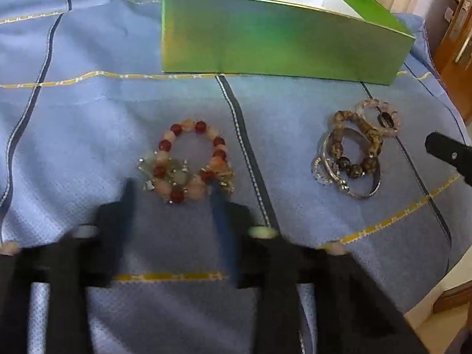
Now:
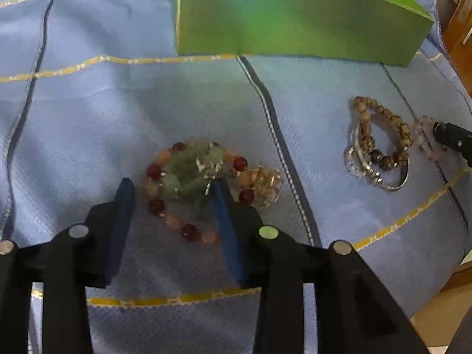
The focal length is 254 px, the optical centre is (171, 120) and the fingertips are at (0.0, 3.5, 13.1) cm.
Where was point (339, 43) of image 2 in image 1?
[319, 64]
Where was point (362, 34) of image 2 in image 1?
[344, 55]
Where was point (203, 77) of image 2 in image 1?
[184, 92]
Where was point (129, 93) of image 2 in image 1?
[118, 103]
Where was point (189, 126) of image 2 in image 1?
[168, 134]
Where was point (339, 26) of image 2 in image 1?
[321, 48]
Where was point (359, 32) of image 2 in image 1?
[341, 53]
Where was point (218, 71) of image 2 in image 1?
[197, 88]
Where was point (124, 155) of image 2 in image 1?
[110, 154]
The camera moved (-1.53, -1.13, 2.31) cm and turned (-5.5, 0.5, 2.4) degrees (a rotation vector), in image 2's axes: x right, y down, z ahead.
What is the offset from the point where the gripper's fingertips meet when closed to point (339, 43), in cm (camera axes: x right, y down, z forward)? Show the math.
Same point in image 1: (319, 64)
Lens distortion: too large to triangulate
Depth by eye ≈ 17.5 cm
Right of the camera ≈ 14.3 cm
Down from the camera ≈ -6.6 cm
Offset = (right, down, depth) - fingertips = (14.3, -6.6, 17.5) - (0.0, 3.5, 13.1) = (14.3, -10.1, 4.4) cm
Between the fingers? no
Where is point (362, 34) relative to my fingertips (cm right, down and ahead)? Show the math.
Same point in image 1: (344, 55)
Lens distortion: too large to triangulate
Depth by eye ≈ 16.5 cm
Right of the camera ≈ 16.6 cm
Down from the camera ≈ -7.4 cm
Offset = (right, down, depth) - fingertips = (16.6, -7.4, 16.5) - (0.0, 3.5, 13.1) = (16.6, -10.9, 3.4) cm
Between the fingers? no
